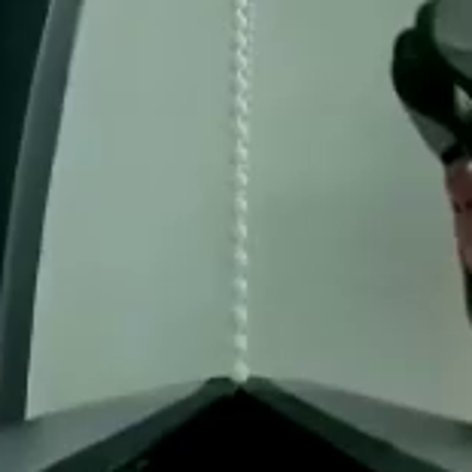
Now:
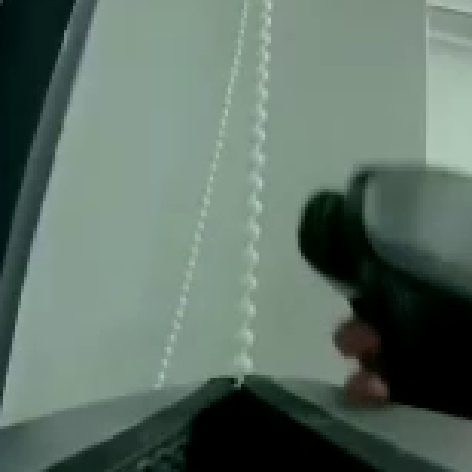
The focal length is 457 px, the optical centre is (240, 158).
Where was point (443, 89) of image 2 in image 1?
hidden
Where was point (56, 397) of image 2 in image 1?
[84, 394]
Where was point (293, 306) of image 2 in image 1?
[358, 258]
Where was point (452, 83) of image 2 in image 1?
out of view
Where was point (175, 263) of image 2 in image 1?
[209, 221]
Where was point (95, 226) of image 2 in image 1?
[112, 188]
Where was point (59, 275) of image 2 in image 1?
[75, 250]
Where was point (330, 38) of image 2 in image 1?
out of view
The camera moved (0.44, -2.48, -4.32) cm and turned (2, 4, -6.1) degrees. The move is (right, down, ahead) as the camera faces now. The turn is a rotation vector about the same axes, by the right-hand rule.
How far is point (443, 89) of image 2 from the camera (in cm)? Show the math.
Match in image 1: hidden, so can't triangulate
Depth ~ 228.0 cm
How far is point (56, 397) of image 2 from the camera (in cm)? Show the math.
Match in image 1: (84, 394)
Lens distortion: too large to triangulate
Depth ~ 22.9 cm
